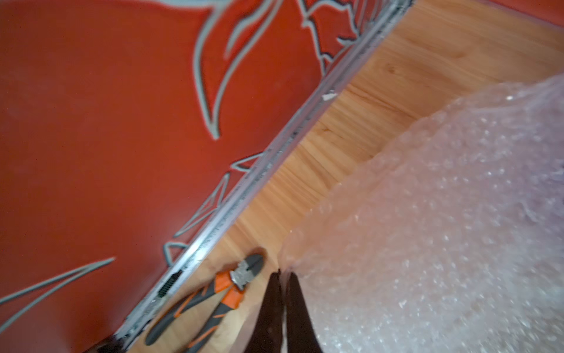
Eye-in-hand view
1. Looking at this photo, what's the depth of pixel x=261, y=27? [m] Tell me briefly.
From where the picture was taken, pixel x=261, y=27 is about 0.179 m away.
2. Looking at this photo, what's the depth of pixel x=511, y=43? [m] Tell me briefly.
From where the picture was taken, pixel x=511, y=43 is about 0.259 m away.
3. Looking at this photo, what's the depth of pixel x=66, y=49? [m] Tell me briefly.
From where the picture was taken, pixel x=66, y=49 is about 0.100 m away.
4. Looking at this photo, what's the depth of pixel x=313, y=66? [m] Tell me briefly.
From where the picture was taken, pixel x=313, y=66 is about 0.282 m away.
5. Looking at this photo, what's the depth of pixel x=239, y=242? [m] Tell me briefly.
From where the picture was taken, pixel x=239, y=242 is about 0.248 m away.
6. Looking at this photo, what's the depth of pixel x=297, y=180? [m] Tell me briefly.
From where the picture was taken, pixel x=297, y=180 is about 0.256 m away.
